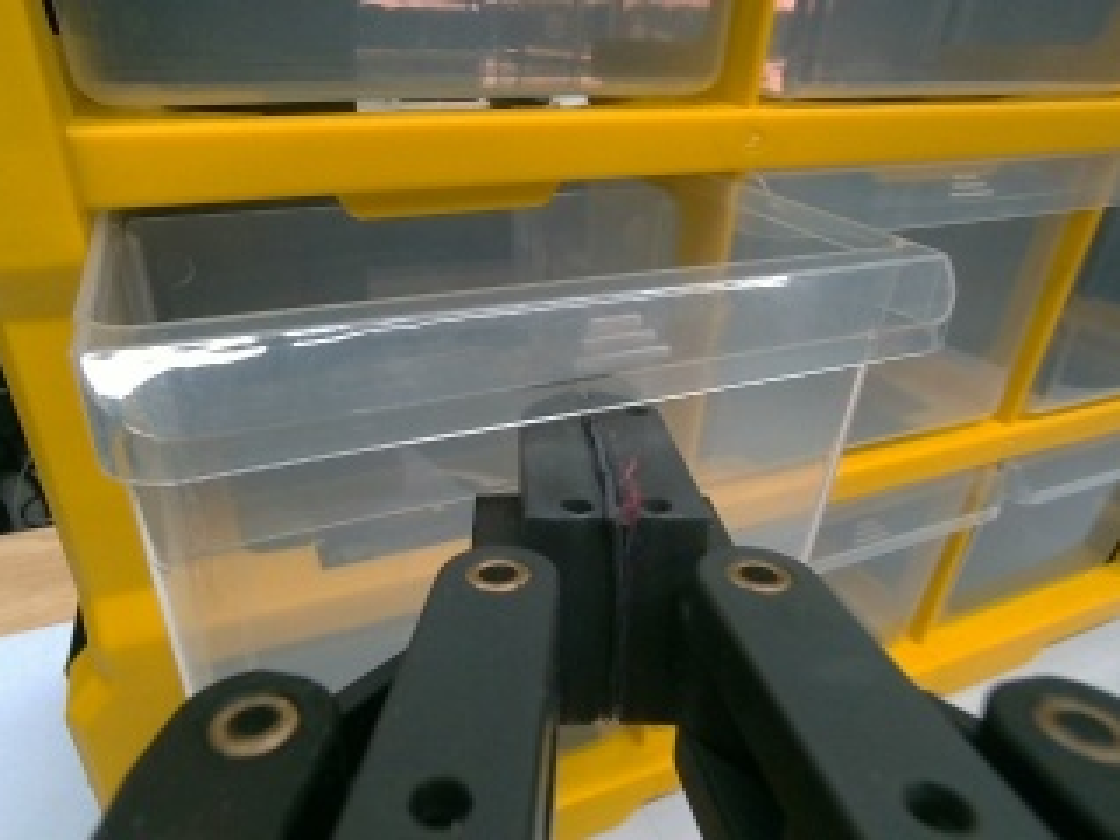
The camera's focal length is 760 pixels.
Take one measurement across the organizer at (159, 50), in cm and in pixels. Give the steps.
Physical size ~ 11.0 cm
Opposite edges: (68, 52), (722, 52)
Size in pixels = 722 - 68 = 654 px
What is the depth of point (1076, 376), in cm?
24.1
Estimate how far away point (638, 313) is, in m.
0.094
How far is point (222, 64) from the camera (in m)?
0.112
